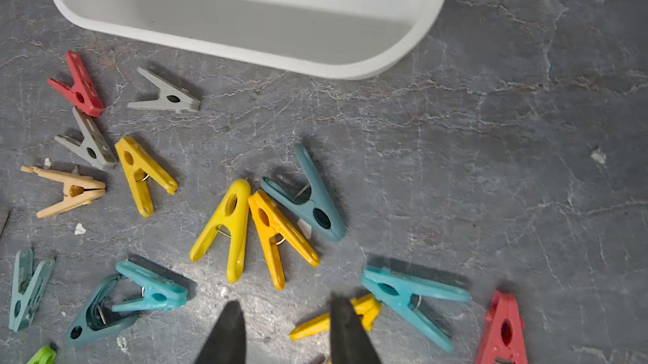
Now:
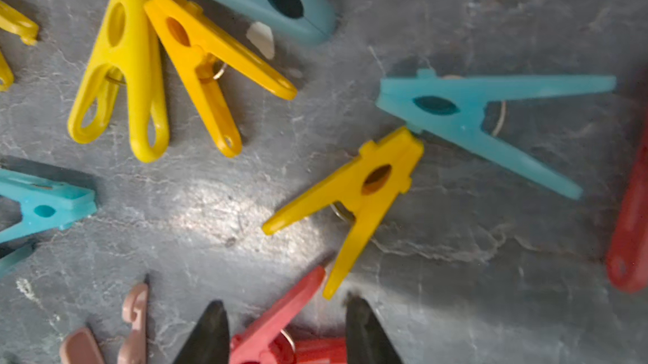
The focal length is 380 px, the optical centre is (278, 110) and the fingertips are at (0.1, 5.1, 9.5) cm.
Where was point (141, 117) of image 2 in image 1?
[235, 257]
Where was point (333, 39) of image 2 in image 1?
[342, 239]
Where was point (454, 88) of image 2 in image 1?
[397, 282]
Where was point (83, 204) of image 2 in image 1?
[182, 297]
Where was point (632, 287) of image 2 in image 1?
out of view
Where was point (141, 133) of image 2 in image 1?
[233, 267]
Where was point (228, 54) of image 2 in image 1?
[287, 235]
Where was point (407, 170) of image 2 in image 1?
[371, 319]
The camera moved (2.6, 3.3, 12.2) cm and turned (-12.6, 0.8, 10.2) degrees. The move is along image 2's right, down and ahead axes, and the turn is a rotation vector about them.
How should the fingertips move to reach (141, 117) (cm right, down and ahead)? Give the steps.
Same point in image 1: (235, 257)
Lens distortion: small
Without the rotation = (235, 257) rotated by (12.6, -0.8, -10.2) degrees = (250, 173)
Parallax in x = 250 − 141 = 109 px
Pixels from centre = 250 − 278 = -28 px
Depth = (focal length × move right − pixels from centre × move ahead) ÷ parallax = (380 × 2.6 − (-28) × 12.2) ÷ 109 = (988 − (-341.6)) ÷ 109 = 1329.6 ÷ 109 = 12.2 cm
Right of the camera = (x − centre x) × depth ÷ focal length = (141 − 278) × 12.2 ÷ 380 = -4.4 cm
Down from the camera = (y − centre y) × depth ÷ focal length = (117 − 110) × 12.2 ÷ 380 = 0.2 cm
Offset = (right, down, depth) − fingertips = (-4.4, 0.2, 12.2) − (0.1, 5.1, 9.5) = (-4.5, -4.9, 2.7) cm
Would the fingertips close on that exact spot? no
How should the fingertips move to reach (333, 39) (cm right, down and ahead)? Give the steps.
Same point in image 1: (342, 239)
Lens distortion: small, but non-square pixels can throw off triangulation
Depth ≈ 11.9 cm
Right of the camera = (x − centre x) × depth ÷ focal length = (333 − 278) × 11.9 ÷ 380 = 1.7 cm
Down from the camera = (y − centre y) × depth ÷ focal length = (39 − 110) × 11.9 ÷ 380 = -2.2 cm
Offset = (right, down, depth) − fingertips = (1.7, -2.2, 11.9) − (0.1, 5.1, 9.5) = (1.6, -7.3, 2.4) cm
Would the fingertips close on that exact spot? no
